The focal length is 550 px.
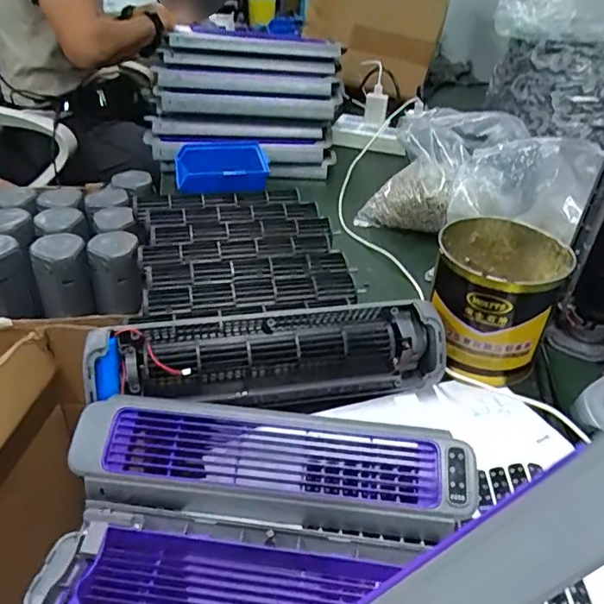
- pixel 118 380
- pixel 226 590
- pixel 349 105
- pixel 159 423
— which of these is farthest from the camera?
pixel 349 105

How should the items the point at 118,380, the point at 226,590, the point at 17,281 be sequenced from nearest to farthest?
the point at 226,590 < the point at 118,380 < the point at 17,281

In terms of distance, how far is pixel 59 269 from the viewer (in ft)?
2.632

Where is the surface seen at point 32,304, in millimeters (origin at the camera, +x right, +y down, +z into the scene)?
(-406, 3, 828)

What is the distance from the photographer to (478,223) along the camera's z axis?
21.66 inches

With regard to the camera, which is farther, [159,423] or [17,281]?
[17,281]

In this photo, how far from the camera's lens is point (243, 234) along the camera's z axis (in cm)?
65.8

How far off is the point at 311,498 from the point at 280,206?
41.9 cm

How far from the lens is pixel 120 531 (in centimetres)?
37.3

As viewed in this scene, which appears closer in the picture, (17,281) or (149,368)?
(149,368)

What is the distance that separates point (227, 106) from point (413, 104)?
32.5 centimetres

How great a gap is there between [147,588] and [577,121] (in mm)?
811

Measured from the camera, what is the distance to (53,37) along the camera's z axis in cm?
96.4

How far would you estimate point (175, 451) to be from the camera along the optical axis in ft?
1.340

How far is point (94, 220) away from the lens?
89.8 cm

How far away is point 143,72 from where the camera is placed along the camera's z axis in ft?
3.567

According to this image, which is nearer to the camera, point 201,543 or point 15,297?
point 201,543

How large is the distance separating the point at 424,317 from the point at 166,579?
11.42 inches

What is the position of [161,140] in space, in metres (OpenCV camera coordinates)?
(-0.199, -0.230, 0.781)

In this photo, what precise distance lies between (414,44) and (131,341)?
92.7 cm

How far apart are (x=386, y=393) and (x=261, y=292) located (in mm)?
162

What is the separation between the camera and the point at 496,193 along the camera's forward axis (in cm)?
57.4

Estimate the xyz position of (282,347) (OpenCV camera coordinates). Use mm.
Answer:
(-17, 40, 490)
